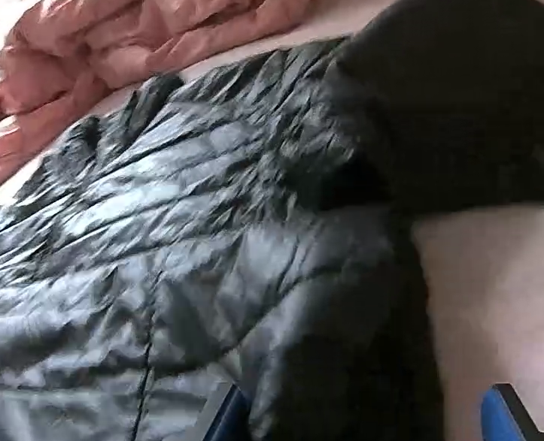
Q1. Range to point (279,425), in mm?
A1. 104 mm.

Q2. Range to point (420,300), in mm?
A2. 151 mm.

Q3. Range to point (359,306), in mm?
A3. 127 mm.

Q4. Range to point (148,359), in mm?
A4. 176 mm.

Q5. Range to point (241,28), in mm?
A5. 550 mm.

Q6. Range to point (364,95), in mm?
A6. 188 mm.

